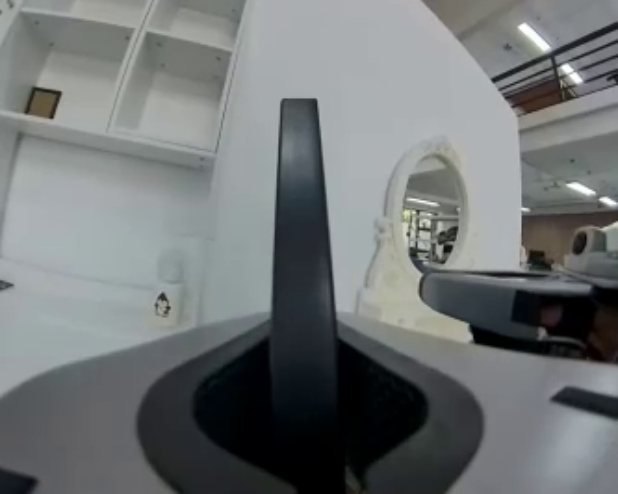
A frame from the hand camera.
more distant: the point at (366,23) or the point at (474,69)	the point at (474,69)
proximity winner the point at (472,166) vs the point at (182,134)	the point at (182,134)
range to the point at (425,36)	1.22 m
the point at (182,134) to the point at (472,166) straight line	1.45 m
the point at (166,62) depth value	0.70 m
real distance the point at (166,62) to the point at (515,121)	2.16 m
line length the point at (366,23) to the point at (474,69)	0.86 m
